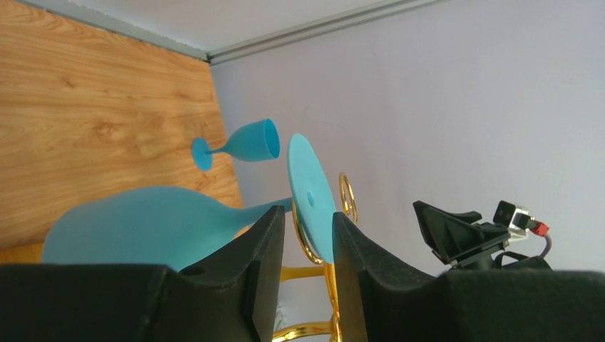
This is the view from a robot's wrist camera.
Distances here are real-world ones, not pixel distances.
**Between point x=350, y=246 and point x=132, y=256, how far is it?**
I'd say 13.9 centimetres.

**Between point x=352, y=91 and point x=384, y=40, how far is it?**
I'd say 13.8 centimetres.

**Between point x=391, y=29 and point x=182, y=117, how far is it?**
I'd say 51.2 centimetres.

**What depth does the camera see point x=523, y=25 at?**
It's about 66.2 centimetres away.

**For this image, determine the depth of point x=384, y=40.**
I'd say 72.8 centimetres.

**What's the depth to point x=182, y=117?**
I'd estimate 62.0 centimetres.

